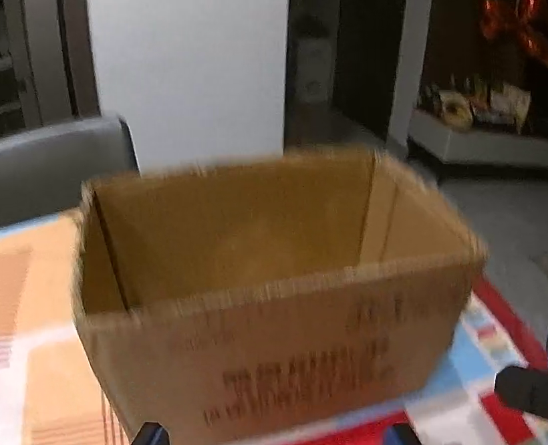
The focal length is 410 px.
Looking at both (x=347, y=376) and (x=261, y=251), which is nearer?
(x=347, y=376)

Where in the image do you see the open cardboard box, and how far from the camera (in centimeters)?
[281,365], 22.1 centimeters

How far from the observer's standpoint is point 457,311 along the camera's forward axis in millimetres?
244

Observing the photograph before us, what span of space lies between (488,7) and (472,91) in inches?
23.03

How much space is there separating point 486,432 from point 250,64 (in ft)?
4.083

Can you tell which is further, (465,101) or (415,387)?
(465,101)

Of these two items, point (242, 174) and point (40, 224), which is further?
point (40, 224)

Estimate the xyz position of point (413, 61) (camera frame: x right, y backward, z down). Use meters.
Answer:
(0.852, -2.370, -1.064)

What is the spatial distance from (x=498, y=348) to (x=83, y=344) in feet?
1.214

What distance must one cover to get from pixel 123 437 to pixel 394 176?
0.975ft

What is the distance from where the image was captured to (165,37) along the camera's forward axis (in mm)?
1150

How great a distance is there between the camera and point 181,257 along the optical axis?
33.7 centimetres

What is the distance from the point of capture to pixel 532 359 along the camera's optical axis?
0.339m

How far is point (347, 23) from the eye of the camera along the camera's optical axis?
3.081 meters

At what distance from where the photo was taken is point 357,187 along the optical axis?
352 mm

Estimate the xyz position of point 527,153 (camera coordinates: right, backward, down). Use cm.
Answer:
(162.7, -231.3, -55.0)

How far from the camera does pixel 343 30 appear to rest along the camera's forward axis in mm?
3151

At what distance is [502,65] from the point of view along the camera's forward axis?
2231mm
